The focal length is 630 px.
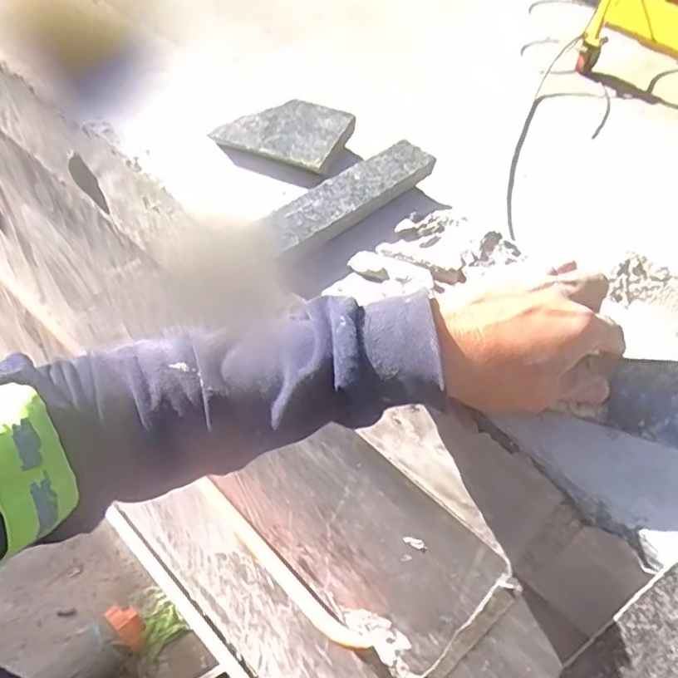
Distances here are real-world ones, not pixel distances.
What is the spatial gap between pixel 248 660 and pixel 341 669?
42.5cm

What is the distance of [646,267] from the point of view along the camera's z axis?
16.79 inches

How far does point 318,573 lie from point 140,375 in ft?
1.656

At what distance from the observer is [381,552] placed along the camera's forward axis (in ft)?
1.913

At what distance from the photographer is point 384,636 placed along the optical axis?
70.6cm

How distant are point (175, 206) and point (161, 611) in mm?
1121

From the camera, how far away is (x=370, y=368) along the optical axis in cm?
31.4

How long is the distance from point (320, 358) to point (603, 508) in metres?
0.174

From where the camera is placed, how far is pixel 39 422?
31.0 centimetres

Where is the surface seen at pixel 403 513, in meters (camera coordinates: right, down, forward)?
(0.053, 0.143, 0.516)

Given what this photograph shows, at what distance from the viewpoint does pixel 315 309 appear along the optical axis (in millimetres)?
342

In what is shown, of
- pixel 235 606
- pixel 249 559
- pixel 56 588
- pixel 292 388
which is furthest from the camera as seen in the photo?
pixel 56 588

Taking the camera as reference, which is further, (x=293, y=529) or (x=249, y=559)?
(x=249, y=559)

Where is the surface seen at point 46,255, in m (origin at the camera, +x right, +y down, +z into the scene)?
(-0.425, -0.121, 0.910)

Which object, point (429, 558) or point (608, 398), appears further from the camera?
point (429, 558)

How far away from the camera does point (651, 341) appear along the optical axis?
445 millimetres

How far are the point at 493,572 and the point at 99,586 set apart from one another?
1.157m

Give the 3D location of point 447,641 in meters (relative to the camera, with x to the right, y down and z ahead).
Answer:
(0.101, 0.282, 0.585)

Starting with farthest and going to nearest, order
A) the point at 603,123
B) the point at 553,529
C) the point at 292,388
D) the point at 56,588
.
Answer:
the point at 603,123 > the point at 56,588 > the point at 553,529 > the point at 292,388

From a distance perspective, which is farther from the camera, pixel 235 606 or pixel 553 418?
pixel 235 606

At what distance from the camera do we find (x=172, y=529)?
4.003 feet

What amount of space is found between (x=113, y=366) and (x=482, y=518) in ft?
0.853

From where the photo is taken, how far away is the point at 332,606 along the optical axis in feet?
2.524
